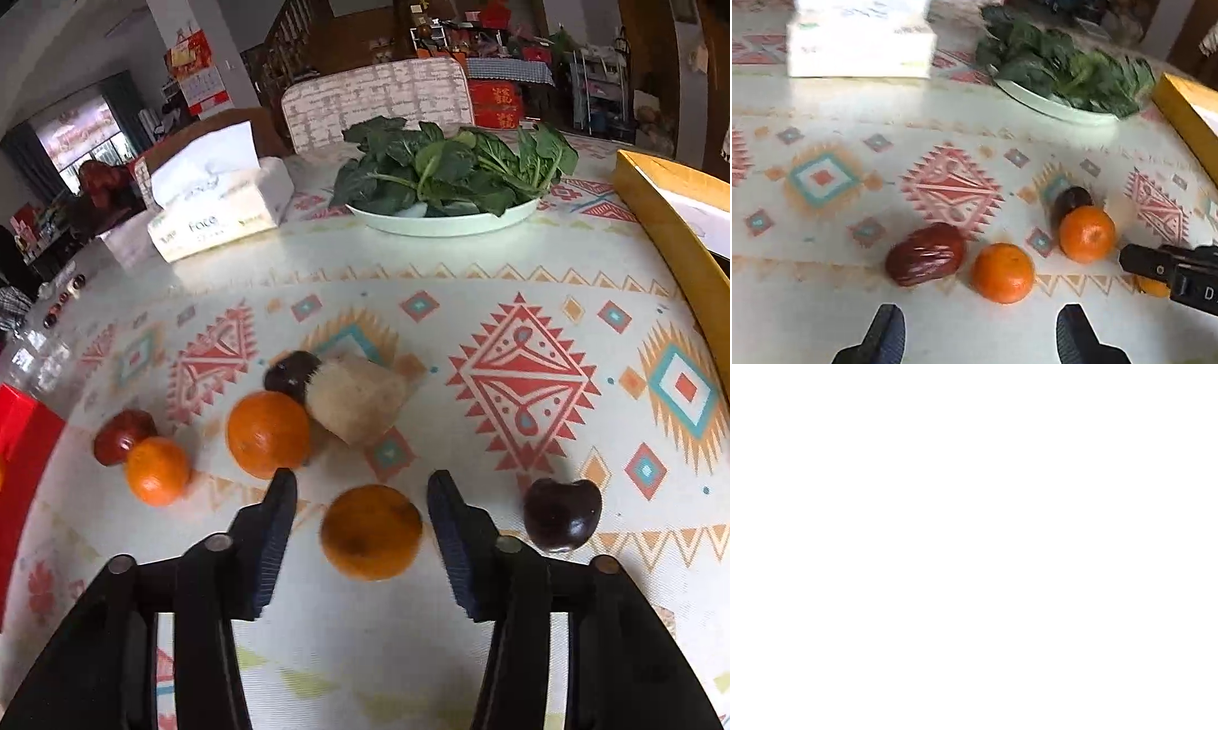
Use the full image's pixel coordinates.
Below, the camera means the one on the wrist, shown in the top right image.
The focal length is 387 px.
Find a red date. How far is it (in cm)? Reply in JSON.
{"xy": [925, 261], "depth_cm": 19.6}
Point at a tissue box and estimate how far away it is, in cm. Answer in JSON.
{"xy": [863, 38], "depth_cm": 31.4}
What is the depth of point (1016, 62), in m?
0.36
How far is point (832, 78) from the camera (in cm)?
33.8
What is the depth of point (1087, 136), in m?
0.37
